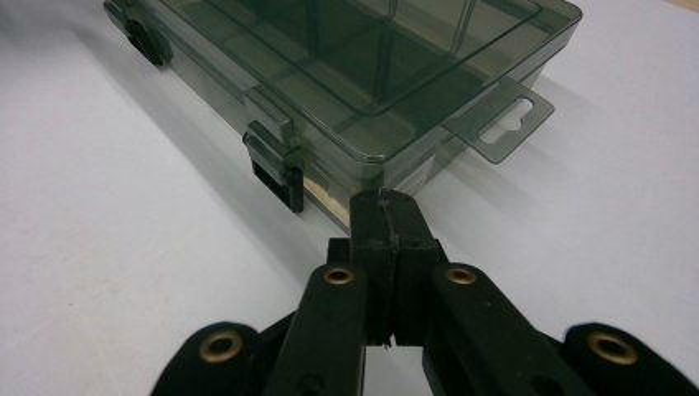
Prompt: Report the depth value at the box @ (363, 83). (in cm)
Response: 18.0 centimetres

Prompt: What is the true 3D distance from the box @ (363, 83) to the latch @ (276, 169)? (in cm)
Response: 8.3 centimetres

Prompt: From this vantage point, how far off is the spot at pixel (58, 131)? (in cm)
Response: 16.2 centimetres

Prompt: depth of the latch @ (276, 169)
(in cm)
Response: 12.1 centimetres

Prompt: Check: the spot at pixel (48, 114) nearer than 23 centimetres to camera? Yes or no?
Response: yes

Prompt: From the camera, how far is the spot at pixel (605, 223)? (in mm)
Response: 146 millimetres

